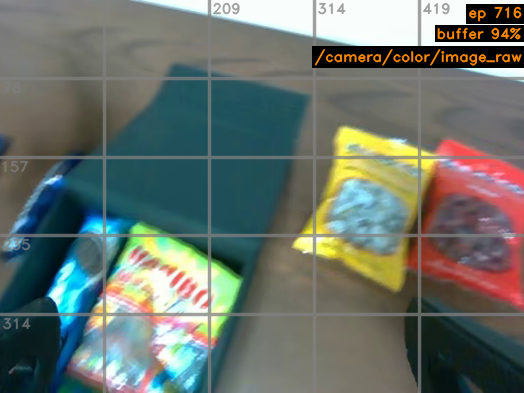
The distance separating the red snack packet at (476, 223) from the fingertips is 37 cm.
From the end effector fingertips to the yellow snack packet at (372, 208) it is 32 cm.
